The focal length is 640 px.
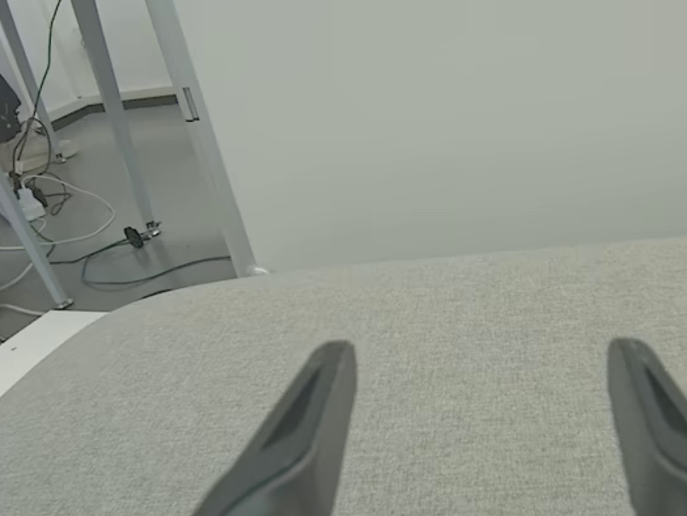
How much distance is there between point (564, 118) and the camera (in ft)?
2.04

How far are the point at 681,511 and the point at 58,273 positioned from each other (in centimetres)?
173.1

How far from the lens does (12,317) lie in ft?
4.75

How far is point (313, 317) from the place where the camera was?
0.42 metres

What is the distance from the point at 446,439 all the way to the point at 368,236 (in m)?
0.48

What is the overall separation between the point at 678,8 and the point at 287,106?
392 millimetres

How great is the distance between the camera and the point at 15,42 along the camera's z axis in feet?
7.82

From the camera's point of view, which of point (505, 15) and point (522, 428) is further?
point (505, 15)

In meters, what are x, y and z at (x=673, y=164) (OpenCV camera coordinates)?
(0.333, -0.098, 0.611)

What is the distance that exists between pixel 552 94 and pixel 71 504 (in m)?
0.53

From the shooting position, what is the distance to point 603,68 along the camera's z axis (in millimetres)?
592

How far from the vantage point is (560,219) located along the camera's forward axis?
671 millimetres

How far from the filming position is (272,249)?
794 millimetres

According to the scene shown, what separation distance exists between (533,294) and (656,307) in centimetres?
7.5

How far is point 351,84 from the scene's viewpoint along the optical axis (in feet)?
2.19

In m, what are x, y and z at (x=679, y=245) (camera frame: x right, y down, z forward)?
(0.231, -0.011, 0.411)

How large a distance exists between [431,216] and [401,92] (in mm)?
137

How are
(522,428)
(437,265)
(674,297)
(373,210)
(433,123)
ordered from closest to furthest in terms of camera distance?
(522,428)
(674,297)
(437,265)
(433,123)
(373,210)

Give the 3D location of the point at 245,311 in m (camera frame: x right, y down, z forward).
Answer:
(-0.066, 0.037, 0.458)

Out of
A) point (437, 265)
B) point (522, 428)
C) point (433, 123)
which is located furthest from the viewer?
point (433, 123)

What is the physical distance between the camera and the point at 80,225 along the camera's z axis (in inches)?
76.41

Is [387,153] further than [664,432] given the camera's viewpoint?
Yes

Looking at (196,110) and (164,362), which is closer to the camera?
(164,362)
